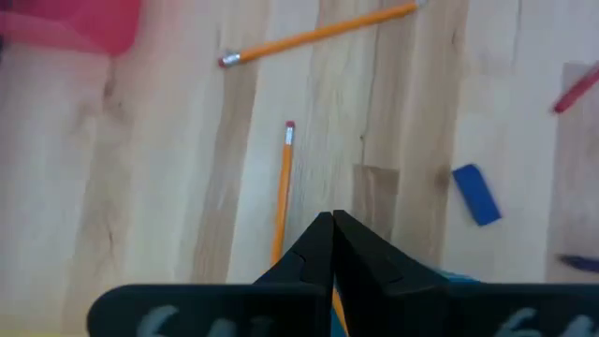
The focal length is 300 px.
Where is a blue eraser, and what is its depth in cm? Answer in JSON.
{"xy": [469, 178], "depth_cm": 24.9}
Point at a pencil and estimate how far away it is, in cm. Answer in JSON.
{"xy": [236, 57], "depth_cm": 25.8}
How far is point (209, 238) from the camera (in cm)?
25.1
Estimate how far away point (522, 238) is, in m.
0.25
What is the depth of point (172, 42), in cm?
26.4
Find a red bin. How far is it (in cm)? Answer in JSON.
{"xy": [80, 24], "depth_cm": 20.6}
